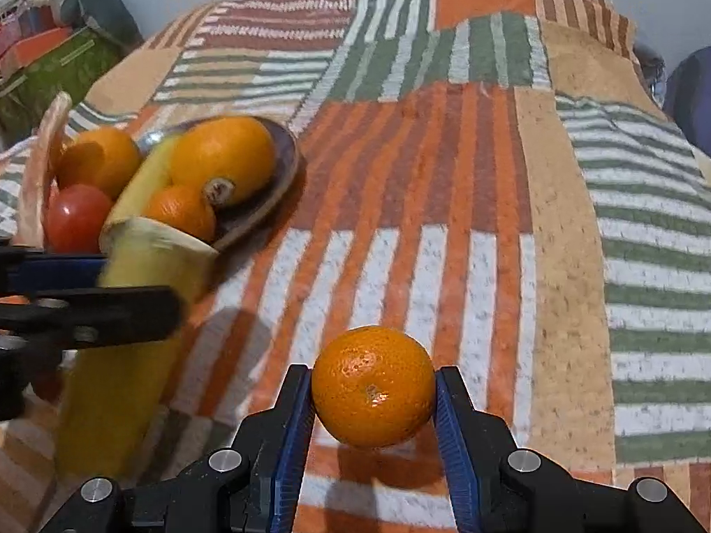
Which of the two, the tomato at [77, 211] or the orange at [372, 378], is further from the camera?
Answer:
the tomato
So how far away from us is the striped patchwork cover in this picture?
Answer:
21.9 cm
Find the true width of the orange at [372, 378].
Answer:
3.2 cm
